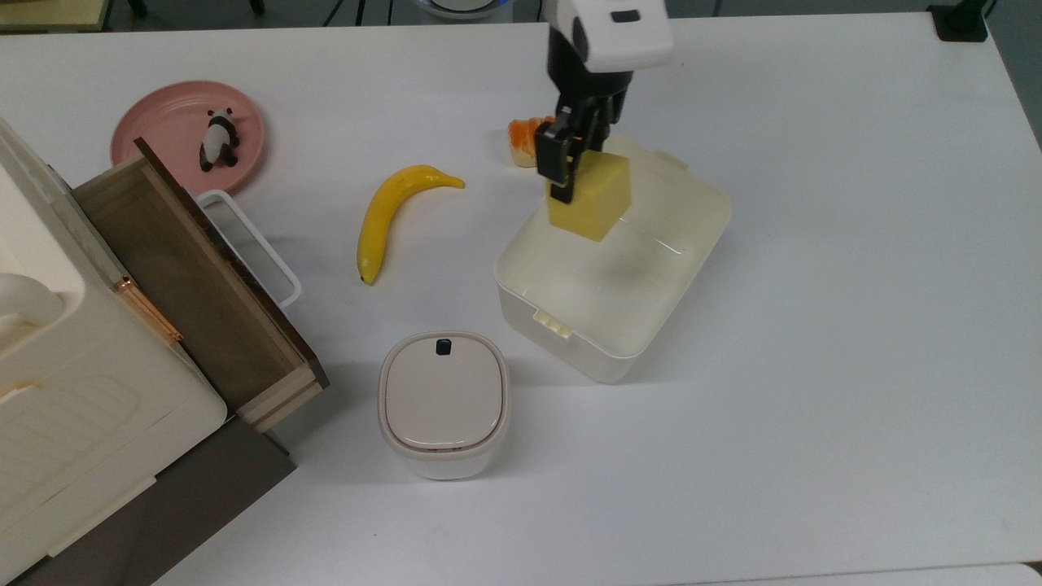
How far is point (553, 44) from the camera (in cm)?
58.2
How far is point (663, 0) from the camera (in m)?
0.528
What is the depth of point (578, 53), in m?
0.569
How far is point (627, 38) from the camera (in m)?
0.509
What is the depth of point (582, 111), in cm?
61.6
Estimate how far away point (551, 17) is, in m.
0.559
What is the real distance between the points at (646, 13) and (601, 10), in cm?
3.3
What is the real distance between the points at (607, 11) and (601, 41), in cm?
2.7
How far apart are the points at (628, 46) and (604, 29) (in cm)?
2.1
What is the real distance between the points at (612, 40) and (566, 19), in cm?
5.2
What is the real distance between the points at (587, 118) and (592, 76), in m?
0.052
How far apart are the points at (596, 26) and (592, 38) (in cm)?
1.1
